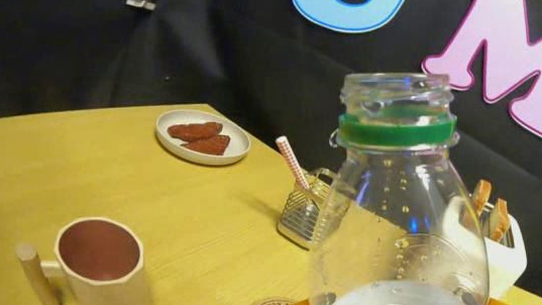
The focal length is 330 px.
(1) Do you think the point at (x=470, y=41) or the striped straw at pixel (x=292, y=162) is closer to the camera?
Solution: the striped straw at pixel (x=292, y=162)
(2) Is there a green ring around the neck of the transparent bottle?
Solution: Yes, a green ring encircles the neck of the bottle.
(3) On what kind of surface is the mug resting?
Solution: The mug is resting on a light, wood-coloured table.
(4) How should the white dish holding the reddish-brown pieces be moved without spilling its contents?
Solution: Keep it level and move it slowly.
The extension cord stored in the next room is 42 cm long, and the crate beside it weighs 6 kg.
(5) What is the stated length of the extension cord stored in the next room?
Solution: 42 cm
